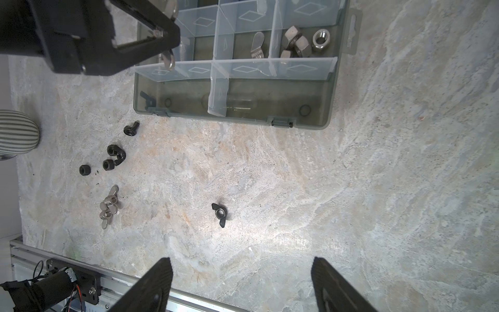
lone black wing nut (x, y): <220, 214>
